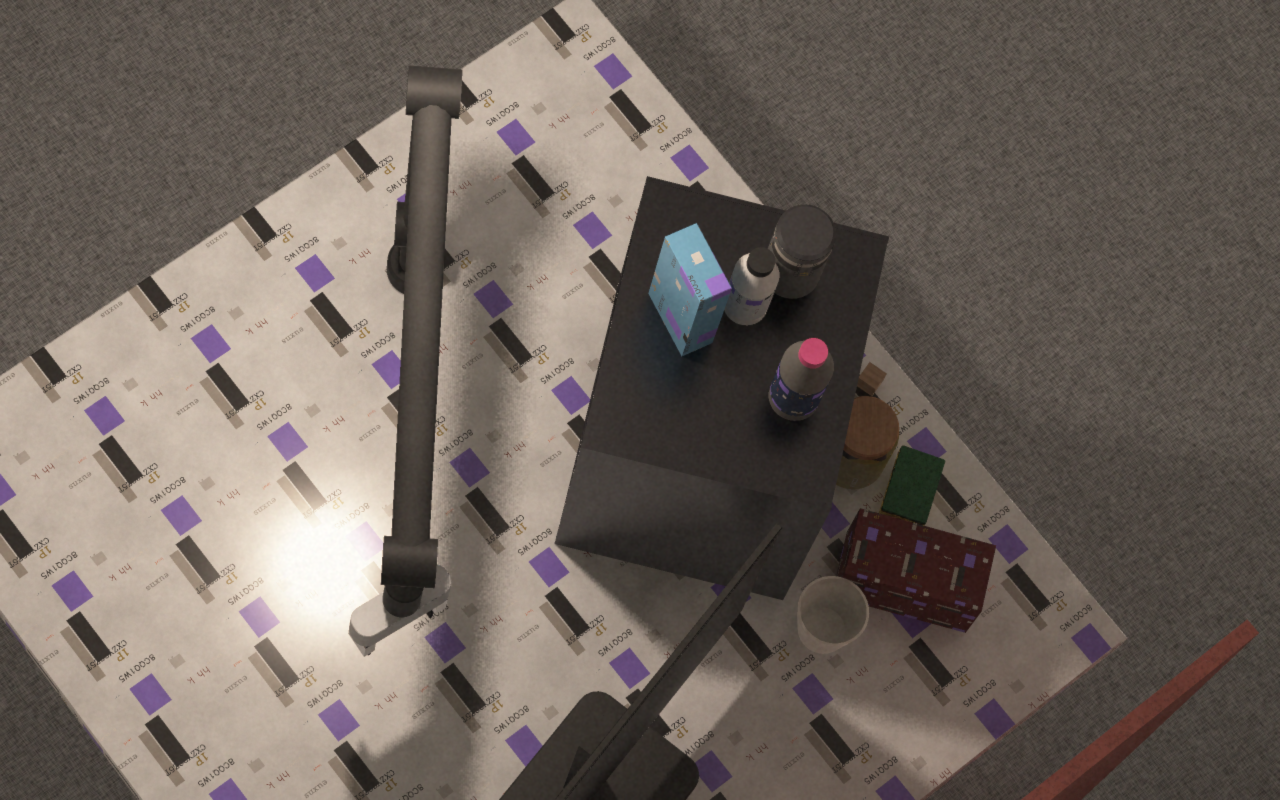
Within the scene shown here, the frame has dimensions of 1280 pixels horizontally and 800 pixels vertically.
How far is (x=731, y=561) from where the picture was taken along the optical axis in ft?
12.329

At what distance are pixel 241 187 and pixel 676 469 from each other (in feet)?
4.307

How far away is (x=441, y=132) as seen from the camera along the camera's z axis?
3.433 metres

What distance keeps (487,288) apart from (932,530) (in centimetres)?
62.5

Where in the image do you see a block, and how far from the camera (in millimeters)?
[871, 378], 3931 millimeters

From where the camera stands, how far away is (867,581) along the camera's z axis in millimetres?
3774

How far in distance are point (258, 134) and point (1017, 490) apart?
120.5 centimetres

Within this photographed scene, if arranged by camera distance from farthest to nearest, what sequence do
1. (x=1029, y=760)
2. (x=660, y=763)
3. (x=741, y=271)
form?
(x=1029, y=760)
(x=660, y=763)
(x=741, y=271)

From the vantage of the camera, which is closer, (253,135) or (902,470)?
(902,470)

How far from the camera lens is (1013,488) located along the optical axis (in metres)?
4.578

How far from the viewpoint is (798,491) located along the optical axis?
351.9 cm

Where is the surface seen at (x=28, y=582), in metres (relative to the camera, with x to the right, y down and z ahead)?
(-0.716, 0.214, 3.761)

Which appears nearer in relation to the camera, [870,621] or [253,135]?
[870,621]

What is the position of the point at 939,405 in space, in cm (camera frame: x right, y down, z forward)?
(43.0, 0.8, 460.9)

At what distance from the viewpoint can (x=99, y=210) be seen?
4574 millimetres

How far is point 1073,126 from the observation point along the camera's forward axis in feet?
15.689

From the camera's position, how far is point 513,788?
3.729m

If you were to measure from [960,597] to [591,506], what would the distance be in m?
0.455
